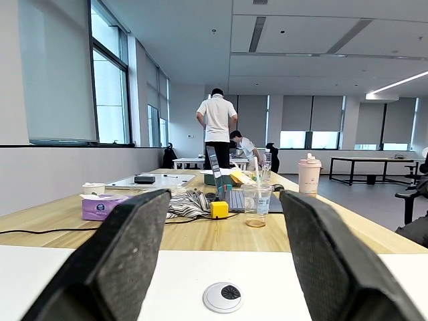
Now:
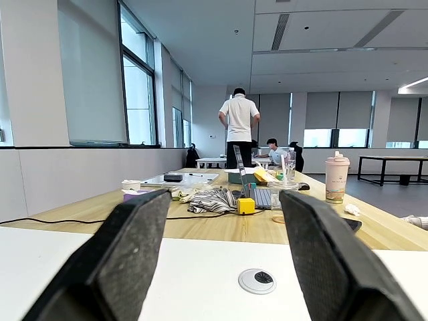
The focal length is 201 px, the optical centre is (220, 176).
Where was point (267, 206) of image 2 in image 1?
[242, 209]
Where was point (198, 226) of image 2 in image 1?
[167, 233]
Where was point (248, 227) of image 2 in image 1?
[220, 232]
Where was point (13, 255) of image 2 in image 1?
out of view
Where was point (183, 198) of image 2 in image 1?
hidden
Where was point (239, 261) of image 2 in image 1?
[206, 273]
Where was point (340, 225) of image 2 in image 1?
on the gripper
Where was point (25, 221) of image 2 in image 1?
out of view
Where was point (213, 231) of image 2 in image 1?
[182, 239]
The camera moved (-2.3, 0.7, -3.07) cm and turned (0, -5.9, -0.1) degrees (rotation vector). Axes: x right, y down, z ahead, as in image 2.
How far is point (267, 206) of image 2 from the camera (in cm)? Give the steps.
In image 1: (242, 209)
Lens distortion: small
Corrected for the turn = (242, 209) rotated by (0, 5.9, 0.1) degrees = (263, 210)
Disparity in x = 263 - 267 = -4 px, too small to triangulate
Depth by eye ~ 66.8 cm
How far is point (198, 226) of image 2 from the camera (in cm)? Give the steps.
In image 1: (167, 233)
Lens distortion: small
Corrected for the turn = (167, 233) rotated by (0, 5.9, 0.1) degrees = (189, 232)
Disparity in x = 189 - 198 = -9 px, too small to triangulate
Depth by eye ~ 52.9 cm
